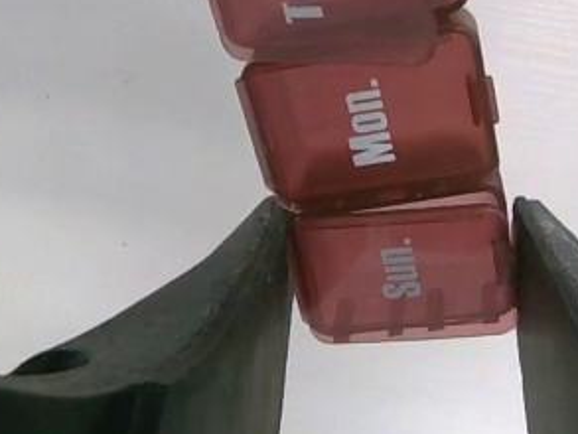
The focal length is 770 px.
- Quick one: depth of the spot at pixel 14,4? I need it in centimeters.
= 35
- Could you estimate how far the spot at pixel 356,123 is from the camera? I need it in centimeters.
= 13
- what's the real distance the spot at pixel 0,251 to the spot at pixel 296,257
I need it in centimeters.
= 29
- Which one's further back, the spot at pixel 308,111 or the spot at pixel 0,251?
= spot at pixel 0,251
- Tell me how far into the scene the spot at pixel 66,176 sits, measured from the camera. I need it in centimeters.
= 38
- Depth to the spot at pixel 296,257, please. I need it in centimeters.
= 14
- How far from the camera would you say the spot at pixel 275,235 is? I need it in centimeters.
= 13
